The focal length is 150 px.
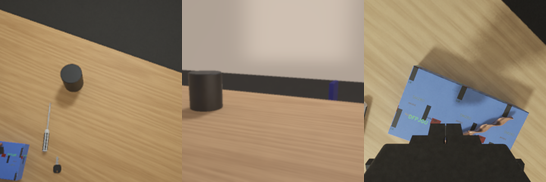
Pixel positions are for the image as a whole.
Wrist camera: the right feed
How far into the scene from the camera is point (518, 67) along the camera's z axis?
0.219 meters

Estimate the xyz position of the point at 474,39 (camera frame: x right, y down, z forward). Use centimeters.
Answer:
(2.6, -6.9, 20.5)

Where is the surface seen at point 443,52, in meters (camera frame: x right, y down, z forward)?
(-0.016, -0.051, 0.204)

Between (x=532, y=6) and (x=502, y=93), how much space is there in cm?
17.4

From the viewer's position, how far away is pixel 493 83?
0.719ft

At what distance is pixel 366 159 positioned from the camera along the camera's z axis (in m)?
0.219

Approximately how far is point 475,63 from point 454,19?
64 mm

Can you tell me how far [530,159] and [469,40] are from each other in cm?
20.7

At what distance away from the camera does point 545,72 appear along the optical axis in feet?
0.737

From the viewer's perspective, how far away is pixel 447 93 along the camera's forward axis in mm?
179

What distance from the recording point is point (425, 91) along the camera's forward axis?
175 millimetres

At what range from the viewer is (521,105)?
230mm

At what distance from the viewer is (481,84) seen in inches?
8.56

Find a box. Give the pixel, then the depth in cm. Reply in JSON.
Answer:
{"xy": [452, 106], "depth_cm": 18.2}
